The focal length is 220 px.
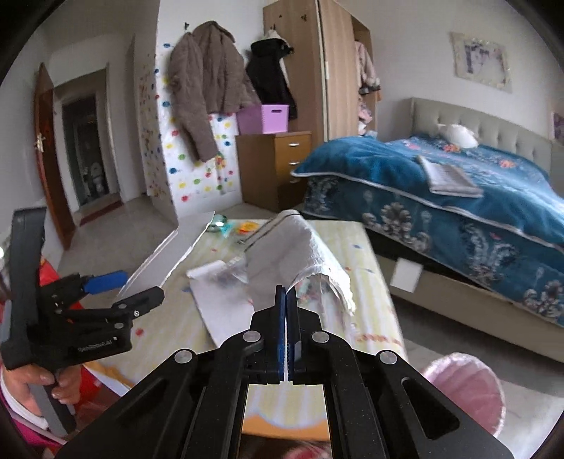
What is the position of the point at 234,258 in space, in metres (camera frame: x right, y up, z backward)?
(-0.100, -0.037, -0.429)

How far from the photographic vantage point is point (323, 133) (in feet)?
4.931

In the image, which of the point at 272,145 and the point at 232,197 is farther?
the point at 232,197

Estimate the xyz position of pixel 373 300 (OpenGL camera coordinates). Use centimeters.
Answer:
(14.2, -9.7, -31.7)

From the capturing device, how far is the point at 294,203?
1.722 metres

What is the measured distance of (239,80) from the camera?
4.139 feet

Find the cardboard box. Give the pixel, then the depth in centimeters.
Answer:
[165,254], 22.3 centimeters

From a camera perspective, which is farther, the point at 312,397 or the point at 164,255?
the point at 164,255

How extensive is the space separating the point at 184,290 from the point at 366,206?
52.9cm

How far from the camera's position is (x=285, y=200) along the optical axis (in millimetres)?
1639

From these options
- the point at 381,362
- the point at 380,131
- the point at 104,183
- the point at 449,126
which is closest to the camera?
the point at 381,362

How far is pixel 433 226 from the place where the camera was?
477 mm

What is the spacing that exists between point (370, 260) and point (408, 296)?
350 millimetres

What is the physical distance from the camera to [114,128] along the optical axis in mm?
1915

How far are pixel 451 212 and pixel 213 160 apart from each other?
1.561m

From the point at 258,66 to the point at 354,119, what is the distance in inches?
39.14

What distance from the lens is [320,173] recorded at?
24.66 inches

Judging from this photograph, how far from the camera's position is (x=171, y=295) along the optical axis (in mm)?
338
